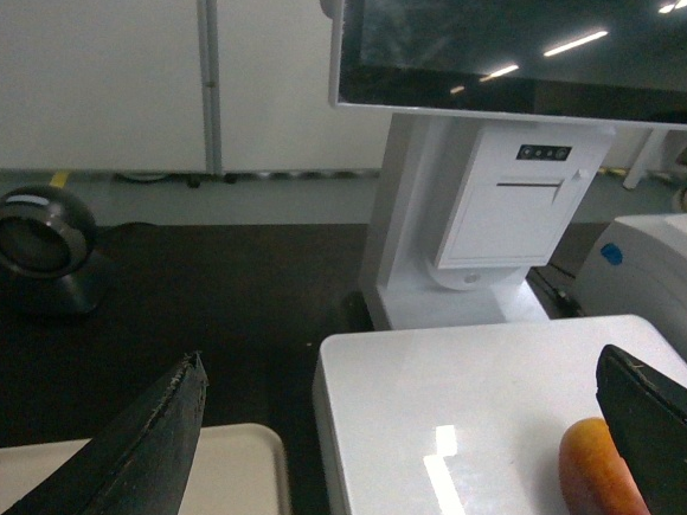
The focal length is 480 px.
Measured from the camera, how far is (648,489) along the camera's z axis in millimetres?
84

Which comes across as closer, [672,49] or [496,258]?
[672,49]

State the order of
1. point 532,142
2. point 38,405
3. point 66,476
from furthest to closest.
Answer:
point 38,405 > point 532,142 > point 66,476

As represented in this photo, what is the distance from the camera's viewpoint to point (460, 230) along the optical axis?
0.417 m

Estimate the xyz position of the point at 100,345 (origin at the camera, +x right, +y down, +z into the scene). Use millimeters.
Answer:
(-248, 90, 489)

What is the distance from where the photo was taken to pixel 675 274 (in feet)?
1.553

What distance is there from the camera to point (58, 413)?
426 millimetres

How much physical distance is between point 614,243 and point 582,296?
0.291 ft

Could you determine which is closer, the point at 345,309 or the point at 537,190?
the point at 537,190

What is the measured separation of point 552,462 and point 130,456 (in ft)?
1.161

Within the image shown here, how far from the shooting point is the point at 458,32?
11.27 inches

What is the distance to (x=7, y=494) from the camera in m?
0.369

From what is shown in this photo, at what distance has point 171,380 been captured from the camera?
0.089 metres

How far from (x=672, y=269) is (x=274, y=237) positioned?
47.0 centimetres

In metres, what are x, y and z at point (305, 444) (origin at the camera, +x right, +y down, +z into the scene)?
(-0.034, 0.169, 0.426)

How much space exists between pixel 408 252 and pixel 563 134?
17.6 centimetres

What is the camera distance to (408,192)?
1.442 ft

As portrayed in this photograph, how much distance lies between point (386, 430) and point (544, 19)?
0.296m

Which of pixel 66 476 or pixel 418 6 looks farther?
pixel 418 6

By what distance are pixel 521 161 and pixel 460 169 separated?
0.050 metres

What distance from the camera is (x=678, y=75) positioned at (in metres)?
0.328

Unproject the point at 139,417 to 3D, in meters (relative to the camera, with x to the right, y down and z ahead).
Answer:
(-0.034, 0.027, 0.080)

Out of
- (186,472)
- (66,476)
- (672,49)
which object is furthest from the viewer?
(672,49)
